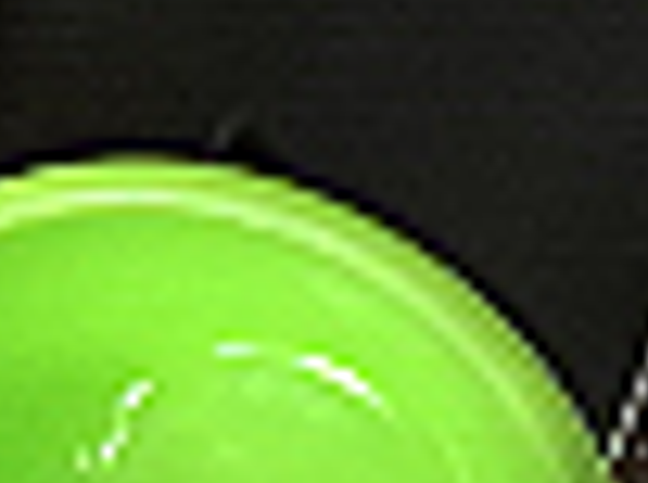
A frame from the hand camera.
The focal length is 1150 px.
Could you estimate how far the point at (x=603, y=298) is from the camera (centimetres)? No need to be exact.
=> Around 43 centimetres.
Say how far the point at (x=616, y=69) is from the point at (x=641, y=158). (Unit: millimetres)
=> Around 39 millimetres.
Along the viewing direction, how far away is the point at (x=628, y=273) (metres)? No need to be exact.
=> Around 0.43 metres.
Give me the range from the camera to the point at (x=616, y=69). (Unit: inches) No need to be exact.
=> Around 18 inches.
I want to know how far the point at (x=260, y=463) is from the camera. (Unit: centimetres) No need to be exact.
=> Around 17 centimetres.
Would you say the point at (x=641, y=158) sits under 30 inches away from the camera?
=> Yes.
